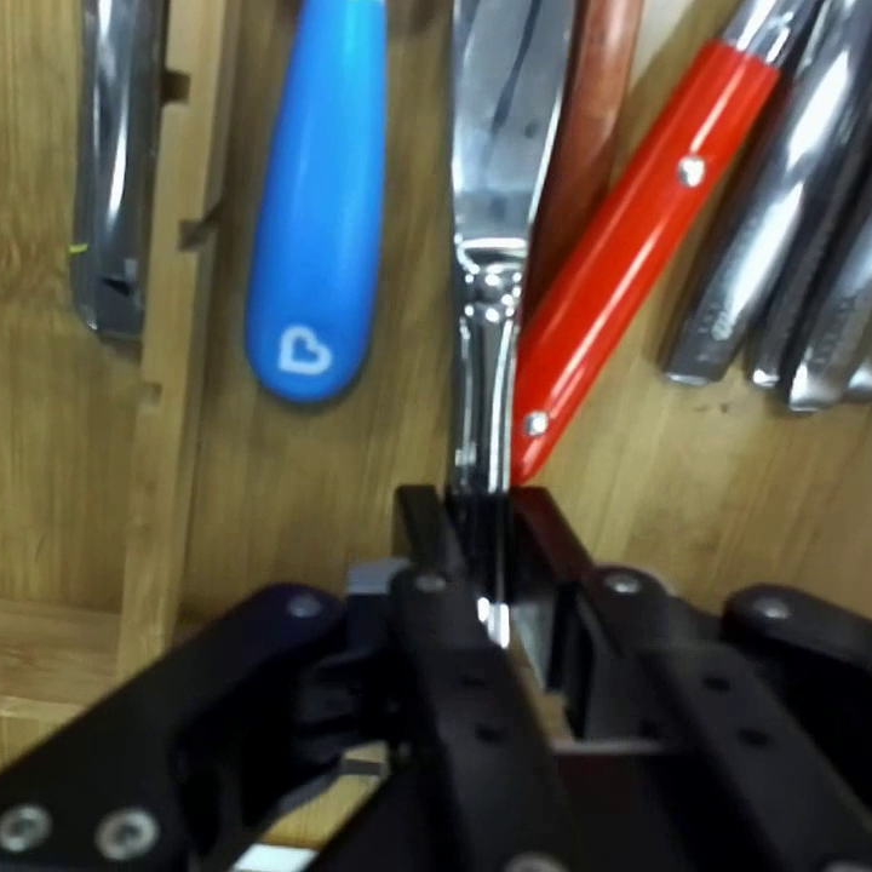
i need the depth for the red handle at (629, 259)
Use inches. 6.2 inches
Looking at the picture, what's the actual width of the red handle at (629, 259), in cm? 1.5 centimeters
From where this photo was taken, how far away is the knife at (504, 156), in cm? 14.9 centimeters
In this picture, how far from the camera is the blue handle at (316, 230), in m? 0.156 meters
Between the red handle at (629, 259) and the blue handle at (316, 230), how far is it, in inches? 2.2 inches
